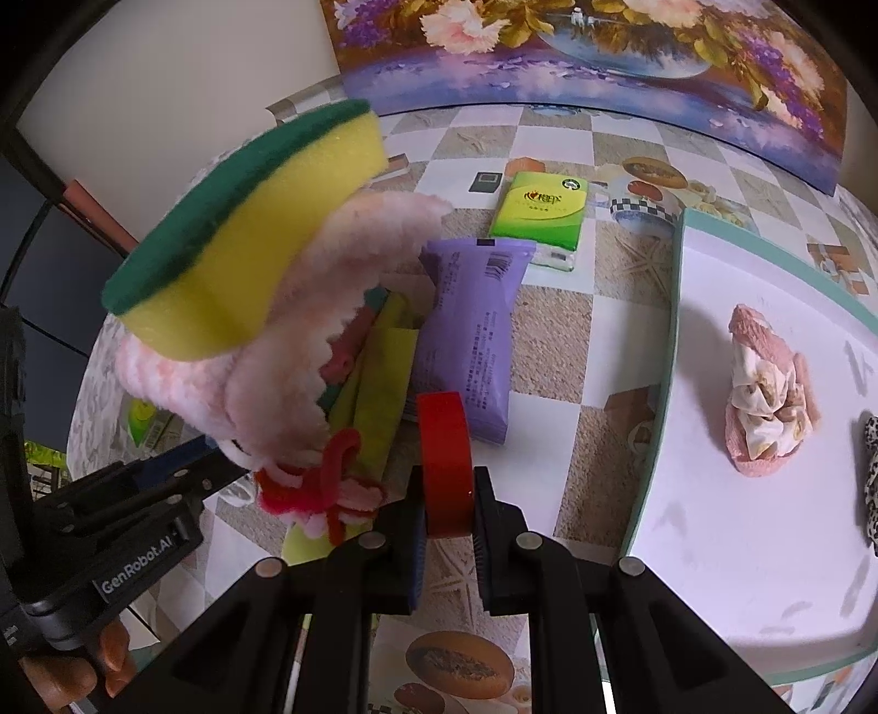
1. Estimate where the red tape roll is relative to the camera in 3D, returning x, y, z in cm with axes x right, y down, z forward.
0.0, 2.2, 10.2
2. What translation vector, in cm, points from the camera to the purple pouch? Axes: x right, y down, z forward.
0.9, -2.0, 14.5
